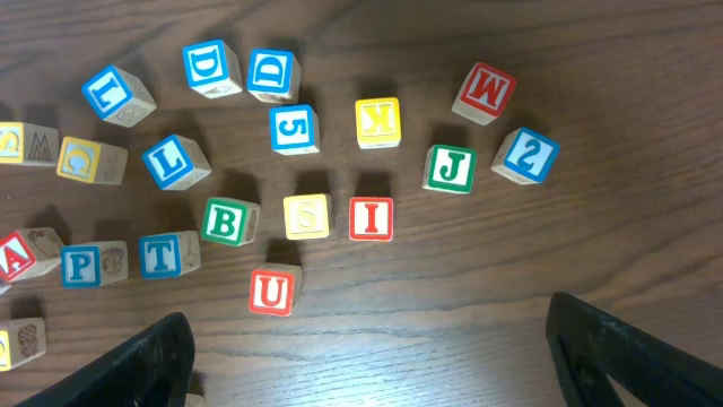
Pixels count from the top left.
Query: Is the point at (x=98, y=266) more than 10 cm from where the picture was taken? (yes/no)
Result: yes
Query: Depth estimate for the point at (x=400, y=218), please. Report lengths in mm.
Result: 283 mm
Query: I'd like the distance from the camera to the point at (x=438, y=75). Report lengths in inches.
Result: 11.1 in
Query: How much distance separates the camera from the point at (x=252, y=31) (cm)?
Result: 29.0 cm
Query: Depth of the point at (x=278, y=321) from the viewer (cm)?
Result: 28.9 cm
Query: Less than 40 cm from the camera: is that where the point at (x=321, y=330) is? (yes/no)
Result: yes
